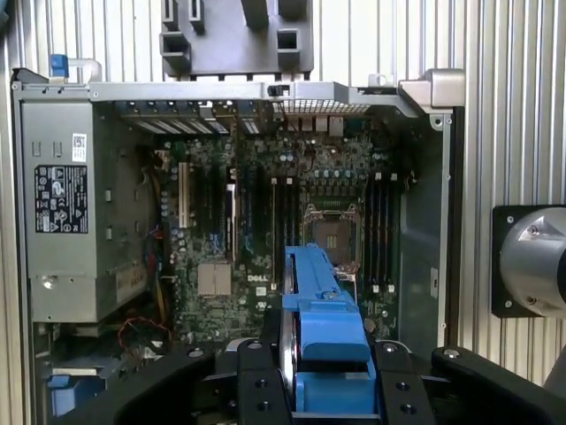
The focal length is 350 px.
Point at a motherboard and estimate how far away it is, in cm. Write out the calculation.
Pixel: (210, 174)
Endpoints: (168, 242), (397, 228)
Size in the image = sqrt((397 - 168)^2 + (242 - 228)^2) = 229 px
Actual size ≈ 31.0 cm
Depth = focal length * actual size / size in the image = 350 * 31.0 / 229 = 47.4 cm
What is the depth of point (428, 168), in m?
0.367
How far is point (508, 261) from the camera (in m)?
0.471
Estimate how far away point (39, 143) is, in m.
0.319
